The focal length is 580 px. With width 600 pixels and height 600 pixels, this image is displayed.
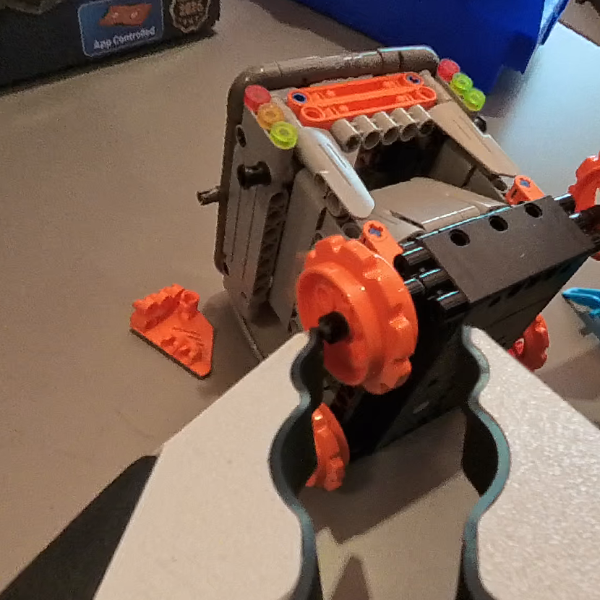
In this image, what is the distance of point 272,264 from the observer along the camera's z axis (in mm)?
221

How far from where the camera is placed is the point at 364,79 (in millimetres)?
214

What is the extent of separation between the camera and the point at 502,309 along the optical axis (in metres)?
0.169

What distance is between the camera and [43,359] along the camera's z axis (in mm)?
243

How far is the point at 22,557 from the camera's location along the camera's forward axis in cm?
19.2

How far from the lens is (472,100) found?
0.220 m

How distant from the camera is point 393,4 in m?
0.439

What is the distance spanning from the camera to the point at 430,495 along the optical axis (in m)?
0.222
